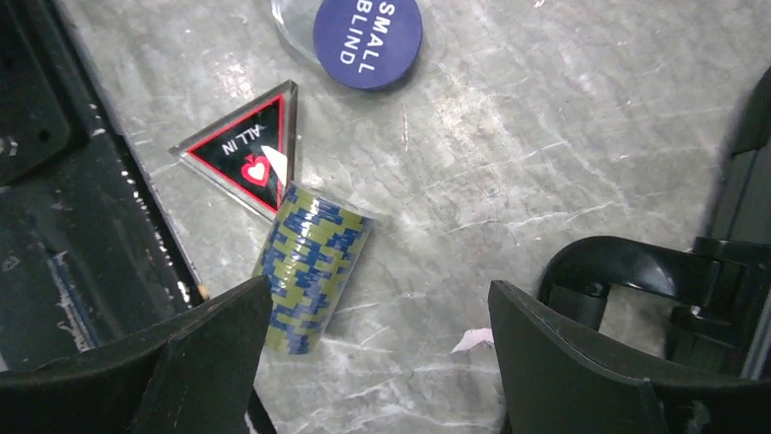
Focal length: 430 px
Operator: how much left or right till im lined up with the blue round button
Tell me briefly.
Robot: Close to 0.6 centimeters to the left.
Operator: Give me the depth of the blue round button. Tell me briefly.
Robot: 18.3 centimeters from the camera.
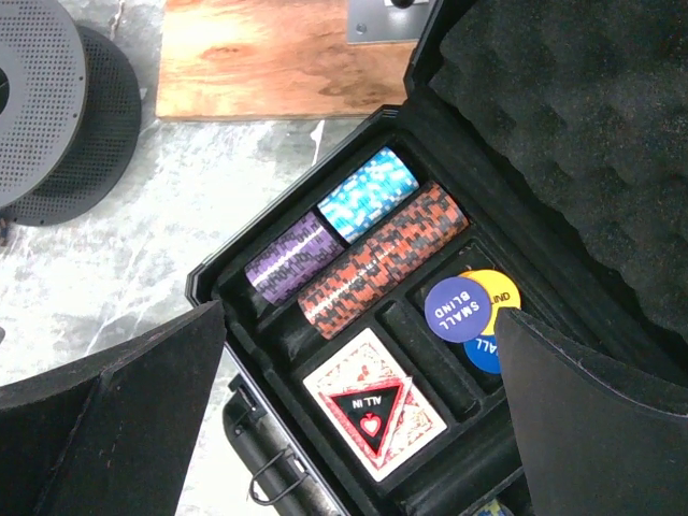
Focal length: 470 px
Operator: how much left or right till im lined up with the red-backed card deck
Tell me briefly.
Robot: Close to 1.4 centimeters to the right.
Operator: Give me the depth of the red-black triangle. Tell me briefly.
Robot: 33.5 centimeters from the camera.
